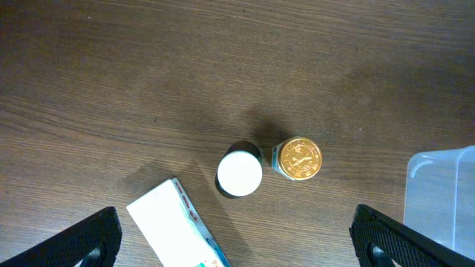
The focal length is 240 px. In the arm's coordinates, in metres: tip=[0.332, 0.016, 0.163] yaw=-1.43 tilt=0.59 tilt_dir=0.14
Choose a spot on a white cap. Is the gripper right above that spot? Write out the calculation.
White cap: pixel (240, 167)
Spot straight below the gripper: (236, 197)
Offset right in the image ≈ 0.002 m
Offset up in the image ≈ 0.020 m
Image right, in the arm's axes = (cos(yaw), sin(yaw)) = (cos(-1.43), sin(-1.43)) = (0.140, -0.990)
Image up, in the arm's axes = (-sin(yaw), cos(yaw)) = (0.990, 0.140)
Move = offset right × image right + offset up × image up = 0.002 × (0.140, -0.990) + 0.020 × (0.990, 0.140) = (0.020, 0.001) m
New position = tip + move = (0.332, 0.016) + (0.020, 0.001) = (0.352, 0.017) m
Length of the move = √(0.020² + 0.001²) = 0.02002 m
Lined up (within 0.02 m)? 0.02002 ≥ 0.02, so no
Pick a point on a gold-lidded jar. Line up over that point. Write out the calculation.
Gold-lidded jar: pixel (297, 158)
Spot straight below the gripper: (236, 197)
Offset right in the image ≈ 0.056 m
Offset up in the image ≈ 0.029 m
Image right, in the arm's axes = (cos(yaw), sin(yaw)) = (cos(-1.43), sin(-1.43)) = (0.140, -0.990)
Image up, in the arm's axes = (-sin(yaw), cos(yaw)) = (0.990, 0.140)
Move = offset right × image right + offset up × image up = 0.056 × (0.140, -0.990) + 0.029 × (0.990, 0.140) = (0.037, -0.051) m
New position = tip + move = (0.332, 0.016) + (0.037, -0.051) = (0.369, -0.035) m
Length of the move = √(0.037² + (-0.051)²) = 0.063 m
Lined up to begin with (within 0.02 m)? 0.063 ≥ 0.02, so no
